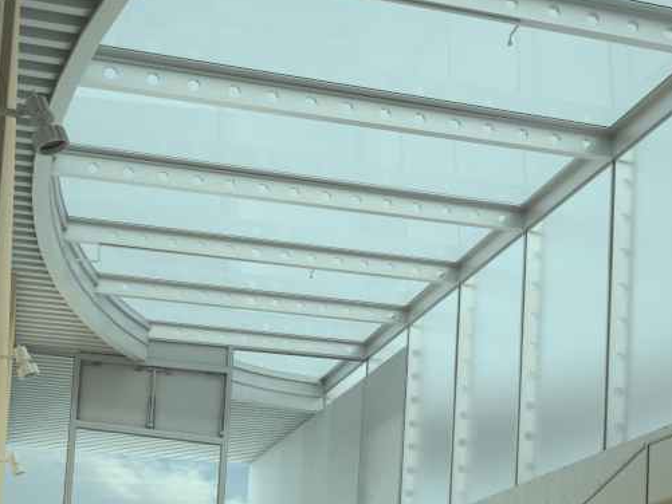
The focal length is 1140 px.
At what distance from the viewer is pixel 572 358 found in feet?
33.6

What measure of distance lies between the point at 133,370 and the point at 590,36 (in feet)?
28.8

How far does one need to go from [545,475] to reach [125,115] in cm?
467

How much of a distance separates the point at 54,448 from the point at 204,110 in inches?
253

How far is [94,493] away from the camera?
1468 cm

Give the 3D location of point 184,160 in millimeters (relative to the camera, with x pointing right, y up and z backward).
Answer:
(-1338, 755, -10908)

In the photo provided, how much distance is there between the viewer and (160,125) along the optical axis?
1031 cm

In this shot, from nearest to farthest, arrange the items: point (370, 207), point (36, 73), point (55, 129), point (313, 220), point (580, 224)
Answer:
point (55, 129)
point (36, 73)
point (580, 224)
point (370, 207)
point (313, 220)

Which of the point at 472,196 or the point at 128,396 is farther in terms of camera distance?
the point at 128,396

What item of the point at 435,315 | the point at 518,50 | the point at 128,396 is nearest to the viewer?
the point at 518,50

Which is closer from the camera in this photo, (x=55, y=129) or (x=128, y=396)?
(x=55, y=129)

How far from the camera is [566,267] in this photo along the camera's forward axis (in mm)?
10735

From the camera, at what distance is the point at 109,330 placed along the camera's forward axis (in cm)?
1435

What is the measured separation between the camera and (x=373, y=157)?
10.8 metres

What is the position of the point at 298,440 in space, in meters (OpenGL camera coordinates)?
(-0.53, -2.50, -15.72)

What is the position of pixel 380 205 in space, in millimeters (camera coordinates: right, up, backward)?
(423, 404, -11430)

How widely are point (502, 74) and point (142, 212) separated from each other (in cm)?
427

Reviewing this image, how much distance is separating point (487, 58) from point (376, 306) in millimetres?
6008

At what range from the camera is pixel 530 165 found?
10944 millimetres

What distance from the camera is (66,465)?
48.2ft

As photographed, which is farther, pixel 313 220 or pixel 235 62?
pixel 313 220

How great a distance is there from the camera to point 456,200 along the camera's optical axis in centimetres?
1166

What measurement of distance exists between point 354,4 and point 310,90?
3.82 feet
